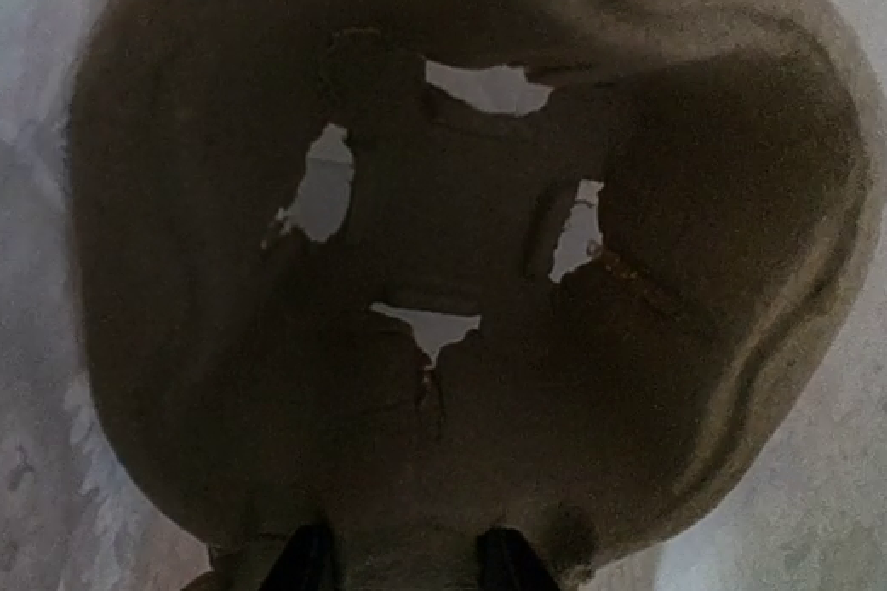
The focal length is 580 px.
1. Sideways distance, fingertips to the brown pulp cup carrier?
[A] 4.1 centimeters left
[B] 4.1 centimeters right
[B]
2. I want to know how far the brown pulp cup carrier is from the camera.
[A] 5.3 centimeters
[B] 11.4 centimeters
[B]
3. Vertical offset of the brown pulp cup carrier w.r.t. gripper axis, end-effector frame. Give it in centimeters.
1.3 centimeters up.
